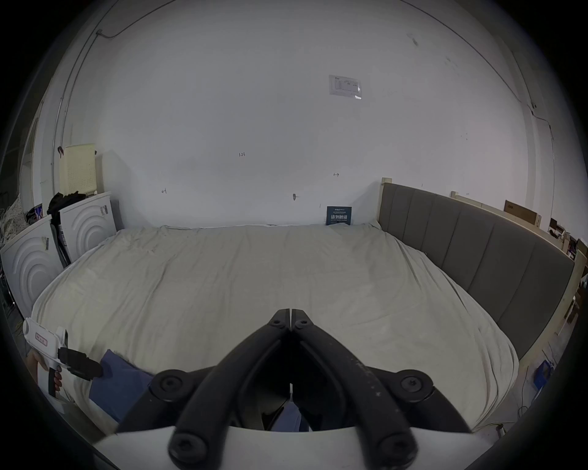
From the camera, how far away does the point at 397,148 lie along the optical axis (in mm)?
1016

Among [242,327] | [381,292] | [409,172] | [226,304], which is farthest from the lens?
[409,172]

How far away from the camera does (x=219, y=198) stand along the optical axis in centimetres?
110.2

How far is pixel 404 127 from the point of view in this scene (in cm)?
95.4

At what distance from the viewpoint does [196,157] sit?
3.248 ft

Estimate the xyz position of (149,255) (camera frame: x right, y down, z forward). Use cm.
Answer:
(-70.5, 9.5, 65.4)

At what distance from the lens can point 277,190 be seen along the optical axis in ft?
3.634

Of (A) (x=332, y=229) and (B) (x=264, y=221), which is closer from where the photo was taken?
(A) (x=332, y=229)

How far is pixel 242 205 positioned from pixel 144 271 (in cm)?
74.1

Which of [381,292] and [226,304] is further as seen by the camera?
[381,292]

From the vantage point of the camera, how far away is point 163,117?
843 mm

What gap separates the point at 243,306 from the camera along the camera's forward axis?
1.448ft

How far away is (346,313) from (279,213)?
2.811 feet

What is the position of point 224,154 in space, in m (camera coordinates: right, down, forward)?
(-0.459, -0.533, 0.999)

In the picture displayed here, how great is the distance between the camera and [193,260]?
0.647 m

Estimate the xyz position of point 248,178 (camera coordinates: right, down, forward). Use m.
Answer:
(-0.300, -0.369, 1.069)

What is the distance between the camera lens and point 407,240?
29.95 inches

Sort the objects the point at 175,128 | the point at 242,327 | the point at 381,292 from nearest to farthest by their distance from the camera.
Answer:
1. the point at 242,327
2. the point at 381,292
3. the point at 175,128

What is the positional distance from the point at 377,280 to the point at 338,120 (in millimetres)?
994

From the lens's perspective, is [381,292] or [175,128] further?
[175,128]

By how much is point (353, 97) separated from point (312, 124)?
370mm

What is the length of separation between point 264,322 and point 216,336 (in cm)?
12.5

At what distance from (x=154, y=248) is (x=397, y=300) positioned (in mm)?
1087
